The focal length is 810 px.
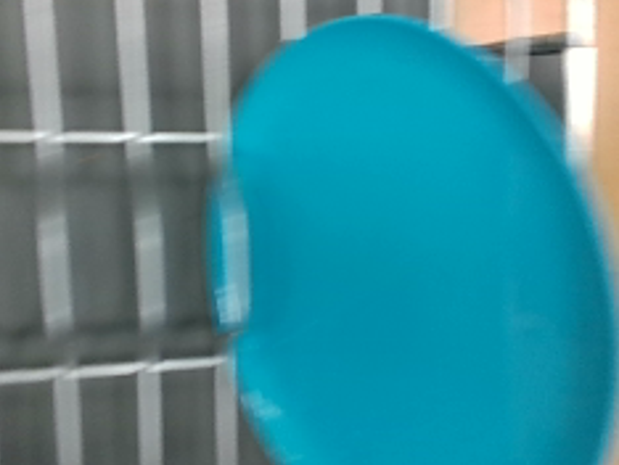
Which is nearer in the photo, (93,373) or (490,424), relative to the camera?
(490,424)

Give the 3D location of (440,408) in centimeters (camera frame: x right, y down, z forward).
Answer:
(4.2, 5.7, 26.4)

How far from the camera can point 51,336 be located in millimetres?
324

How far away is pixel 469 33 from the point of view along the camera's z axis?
358mm

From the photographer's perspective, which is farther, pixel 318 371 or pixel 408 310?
pixel 318 371

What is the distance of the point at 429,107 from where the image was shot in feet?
0.805

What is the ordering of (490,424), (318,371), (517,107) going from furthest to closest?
(318,371)
(490,424)
(517,107)

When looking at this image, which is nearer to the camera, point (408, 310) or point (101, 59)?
point (408, 310)

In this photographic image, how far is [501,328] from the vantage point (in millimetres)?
241

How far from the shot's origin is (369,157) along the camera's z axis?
0.268 m

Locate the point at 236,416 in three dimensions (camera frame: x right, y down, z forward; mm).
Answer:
(-31, 78, 345)

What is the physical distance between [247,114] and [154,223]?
0.063 metres

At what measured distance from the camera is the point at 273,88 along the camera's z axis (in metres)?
0.287

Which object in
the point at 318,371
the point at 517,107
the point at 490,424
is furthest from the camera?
the point at 318,371

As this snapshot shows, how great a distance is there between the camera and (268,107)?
293 millimetres

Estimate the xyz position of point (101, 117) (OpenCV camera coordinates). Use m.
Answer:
(-0.081, -0.045, 0.317)

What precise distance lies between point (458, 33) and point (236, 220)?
13.7 centimetres

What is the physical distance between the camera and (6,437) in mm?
323

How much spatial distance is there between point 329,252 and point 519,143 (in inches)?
3.49

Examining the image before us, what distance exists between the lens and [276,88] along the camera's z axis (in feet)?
0.942

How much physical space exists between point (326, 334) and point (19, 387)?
124mm

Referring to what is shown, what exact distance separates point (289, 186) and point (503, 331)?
98mm
